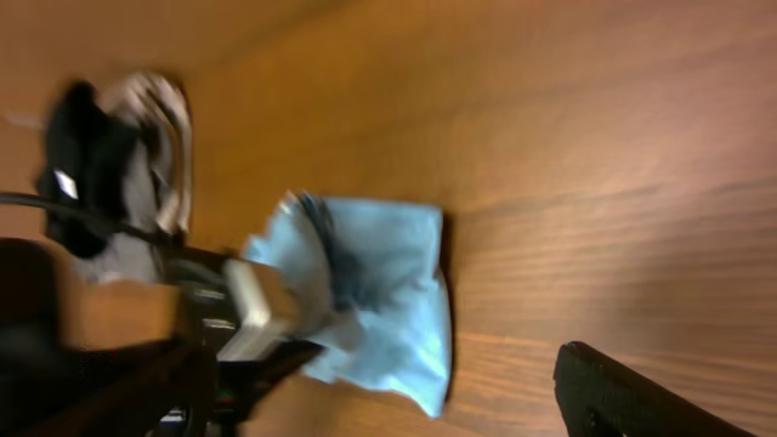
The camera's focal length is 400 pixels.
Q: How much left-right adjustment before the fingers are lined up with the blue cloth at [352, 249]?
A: Left by 36mm.
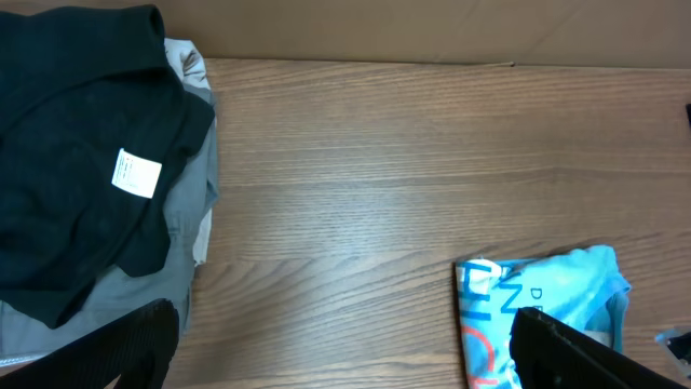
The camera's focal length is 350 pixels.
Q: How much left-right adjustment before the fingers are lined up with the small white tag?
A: Left by 146mm.
